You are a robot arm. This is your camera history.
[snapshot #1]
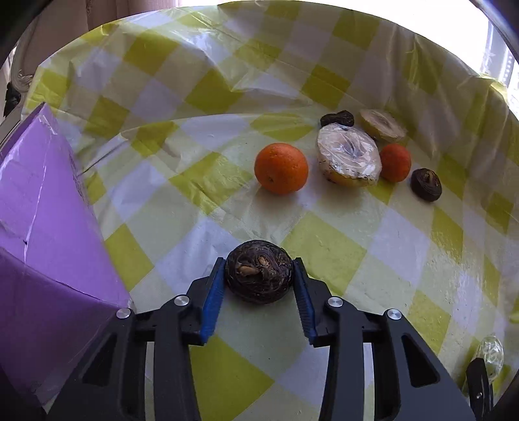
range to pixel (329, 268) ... 13.0 cm
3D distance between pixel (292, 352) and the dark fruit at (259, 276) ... 5.5 cm
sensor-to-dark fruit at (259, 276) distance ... 10.5 cm
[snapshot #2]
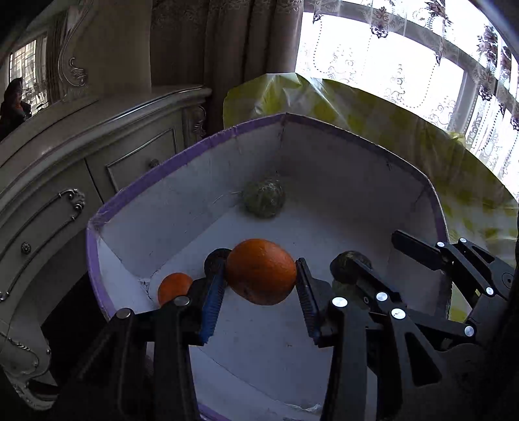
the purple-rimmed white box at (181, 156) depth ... 17.8 cm
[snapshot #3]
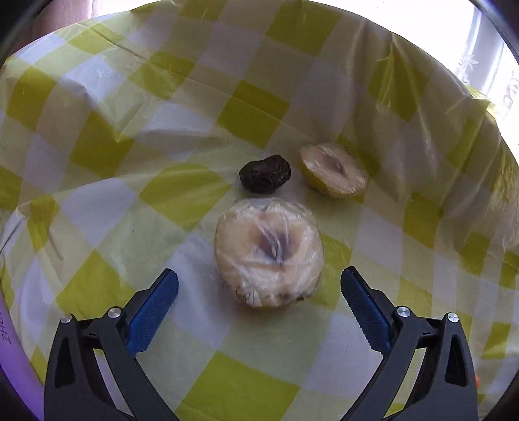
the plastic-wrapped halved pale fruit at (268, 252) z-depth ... 10.3 cm
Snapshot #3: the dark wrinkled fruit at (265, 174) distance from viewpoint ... 14.9 cm
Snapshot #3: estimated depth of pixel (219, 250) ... 9.9 cm
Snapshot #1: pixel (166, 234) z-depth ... 14.2 cm
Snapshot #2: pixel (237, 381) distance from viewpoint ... 14.0 cm
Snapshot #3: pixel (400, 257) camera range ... 15.5 cm
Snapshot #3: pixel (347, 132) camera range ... 17.4 cm
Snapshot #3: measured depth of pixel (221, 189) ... 16.2 cm
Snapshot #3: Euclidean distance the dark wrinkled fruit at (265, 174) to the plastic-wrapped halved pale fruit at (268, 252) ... 6.9 cm
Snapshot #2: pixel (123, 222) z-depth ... 14.2 cm
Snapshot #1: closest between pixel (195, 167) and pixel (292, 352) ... pixel (292, 352)
